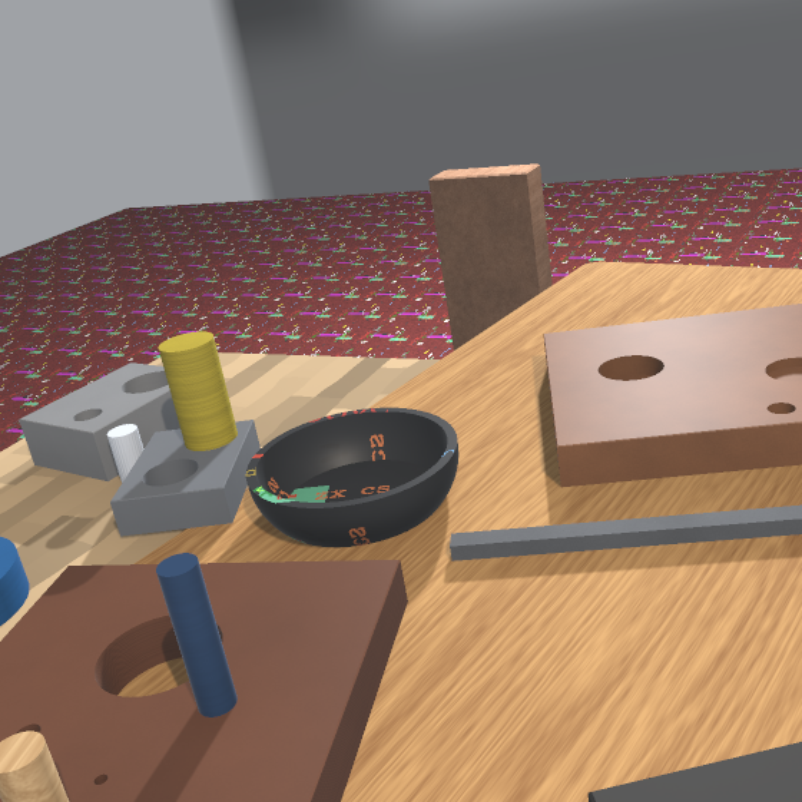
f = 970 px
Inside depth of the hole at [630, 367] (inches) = 0.4
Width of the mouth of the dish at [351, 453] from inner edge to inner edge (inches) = 3.6
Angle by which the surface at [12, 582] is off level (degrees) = 89
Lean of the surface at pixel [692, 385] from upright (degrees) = 90
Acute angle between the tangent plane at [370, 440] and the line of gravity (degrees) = 22
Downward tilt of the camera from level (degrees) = 23
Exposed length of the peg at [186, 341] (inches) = 2.2
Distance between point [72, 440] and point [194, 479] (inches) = 4.3
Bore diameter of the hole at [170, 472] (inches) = 1.1
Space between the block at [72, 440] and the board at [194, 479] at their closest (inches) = 0.8
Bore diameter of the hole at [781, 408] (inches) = 0.5
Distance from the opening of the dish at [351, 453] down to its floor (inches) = 0.9
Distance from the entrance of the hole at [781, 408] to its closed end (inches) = 0.2
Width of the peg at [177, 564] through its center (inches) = 0.5
